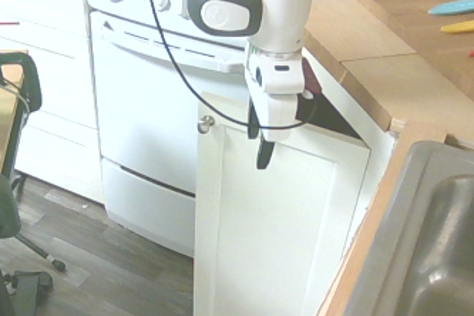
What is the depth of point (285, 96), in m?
0.82
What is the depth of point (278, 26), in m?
0.80
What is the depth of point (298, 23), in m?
0.80
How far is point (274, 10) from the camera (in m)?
0.78
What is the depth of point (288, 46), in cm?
81.7
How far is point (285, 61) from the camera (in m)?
0.83
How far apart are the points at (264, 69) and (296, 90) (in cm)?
5.7
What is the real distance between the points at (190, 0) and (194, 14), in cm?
2.0
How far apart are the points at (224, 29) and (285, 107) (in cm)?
14.3
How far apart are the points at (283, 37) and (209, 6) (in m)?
0.12
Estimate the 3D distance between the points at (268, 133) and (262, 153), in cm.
9.3
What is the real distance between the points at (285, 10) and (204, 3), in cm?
11.3
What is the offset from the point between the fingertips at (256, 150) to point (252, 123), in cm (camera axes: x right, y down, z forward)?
-0.7, -4.8, 0.7
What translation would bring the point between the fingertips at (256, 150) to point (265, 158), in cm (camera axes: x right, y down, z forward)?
1.0, 1.5, -4.8
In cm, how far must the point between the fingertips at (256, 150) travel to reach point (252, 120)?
5.3
